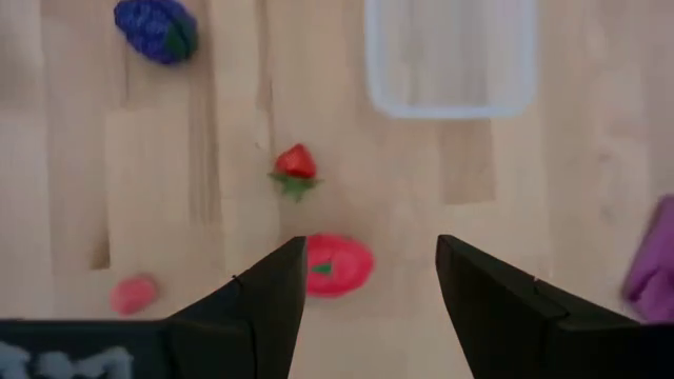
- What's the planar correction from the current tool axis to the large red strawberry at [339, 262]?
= 1.0cm left, 7.7cm down
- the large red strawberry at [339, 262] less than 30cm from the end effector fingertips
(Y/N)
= Y
